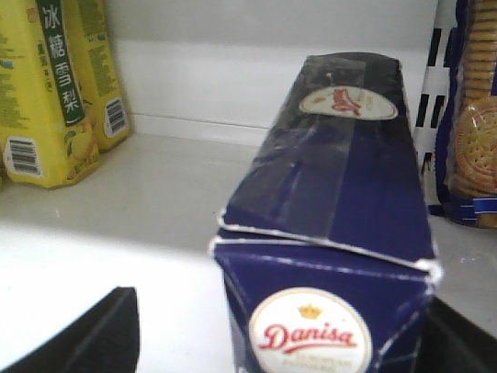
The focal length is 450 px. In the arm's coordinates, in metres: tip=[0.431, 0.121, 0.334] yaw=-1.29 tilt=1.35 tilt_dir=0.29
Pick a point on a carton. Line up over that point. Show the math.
Carton: at (321, 246)
Where the gripper would land: (262, 318)
Error right in the image ~ 0.011 m
Error up in the image ~ -0.019 m (measured in the arm's xy plane; from this camera angle, the point appears above the landing spot)
Image right, in the arm's axes = (cos(yaw), sin(yaw)) = (cos(-1.29), sin(-1.29)) = (0.277, -0.961)
Image up, in the arm's axes = (-sin(yaw), cos(yaw)) = (0.961, 0.277)
Move = error right * image right + error up * image up = 0.011 * (0.277, -0.961) + (-0.019) * (0.961, 0.277) = (-0.015, -0.016) m
Goal = tip + move = (0.431, 0.121) + (-0.015, -0.016) = (0.416, 0.105) m
Length of the move = sqrt((-0.015)**2 + (-0.016)**2) = 0.022 m
Lined up already (within 0.02 m)? 0.022 >= 0.02, so no
